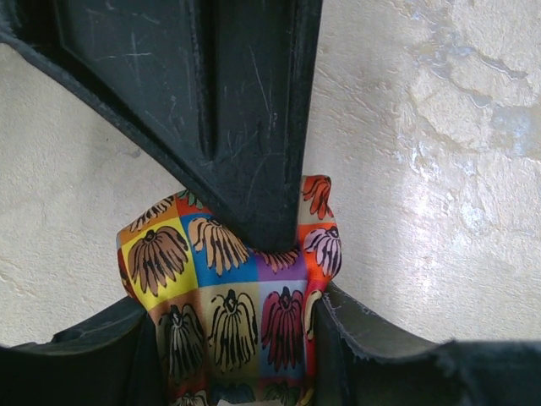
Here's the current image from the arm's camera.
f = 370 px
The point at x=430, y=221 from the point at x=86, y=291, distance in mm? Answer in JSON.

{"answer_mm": 154}

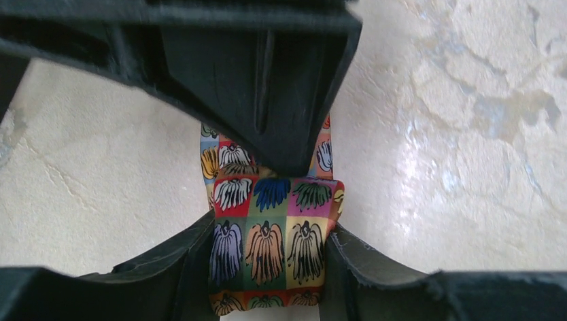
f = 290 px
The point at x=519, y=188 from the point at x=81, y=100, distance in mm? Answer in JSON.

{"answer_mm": 255}

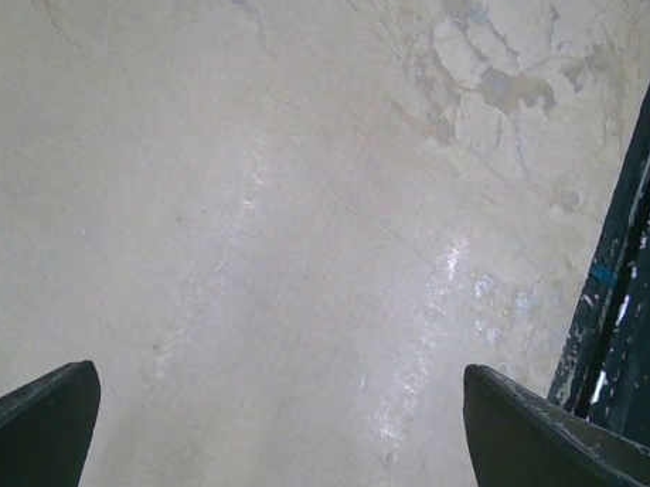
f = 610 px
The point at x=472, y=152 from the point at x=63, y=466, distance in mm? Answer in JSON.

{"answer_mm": 277}

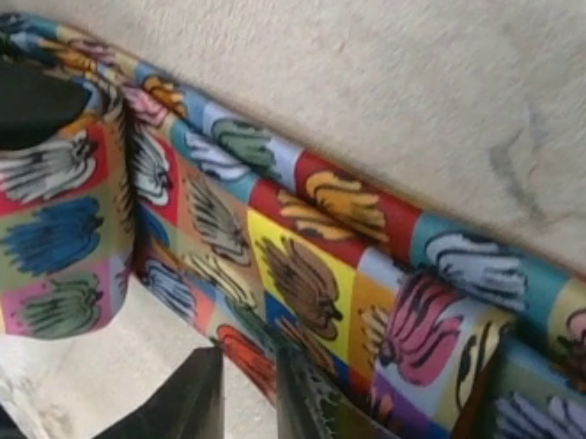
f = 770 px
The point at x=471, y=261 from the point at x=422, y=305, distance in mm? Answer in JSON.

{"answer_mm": 9}

